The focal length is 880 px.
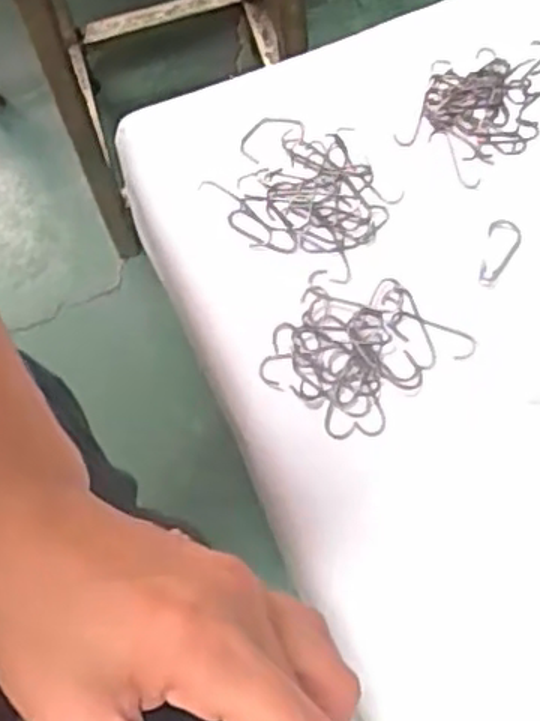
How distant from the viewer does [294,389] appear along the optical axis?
42.1cm

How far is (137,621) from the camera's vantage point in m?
0.23

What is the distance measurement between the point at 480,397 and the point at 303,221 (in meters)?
0.12

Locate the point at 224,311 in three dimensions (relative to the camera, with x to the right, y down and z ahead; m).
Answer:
(-0.023, -0.024, 0.436)

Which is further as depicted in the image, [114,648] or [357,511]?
[357,511]

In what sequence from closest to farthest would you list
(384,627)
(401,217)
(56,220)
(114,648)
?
(114,648)
(384,627)
(401,217)
(56,220)

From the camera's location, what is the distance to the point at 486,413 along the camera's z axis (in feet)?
1.38

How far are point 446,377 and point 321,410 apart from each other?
6.3cm

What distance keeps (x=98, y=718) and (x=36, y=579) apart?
0.127 ft

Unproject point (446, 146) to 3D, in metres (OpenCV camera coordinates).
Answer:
(0.093, -0.112, 0.453)

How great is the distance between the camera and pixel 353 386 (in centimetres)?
42.1

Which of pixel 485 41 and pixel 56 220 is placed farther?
pixel 56 220

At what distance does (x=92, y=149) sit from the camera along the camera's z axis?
1.02 m

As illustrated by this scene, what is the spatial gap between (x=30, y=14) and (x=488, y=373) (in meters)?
0.57

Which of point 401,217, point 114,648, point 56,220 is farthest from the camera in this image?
point 56,220

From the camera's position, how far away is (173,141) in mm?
459

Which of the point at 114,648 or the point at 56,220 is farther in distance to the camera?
the point at 56,220

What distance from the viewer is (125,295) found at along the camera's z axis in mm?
1275

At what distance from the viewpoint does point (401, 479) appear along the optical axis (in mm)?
411

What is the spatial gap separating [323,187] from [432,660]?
0.759 ft

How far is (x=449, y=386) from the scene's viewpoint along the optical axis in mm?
423

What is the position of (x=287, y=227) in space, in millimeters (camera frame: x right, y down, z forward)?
(9, -68, 443)

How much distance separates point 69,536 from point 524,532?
0.773 feet
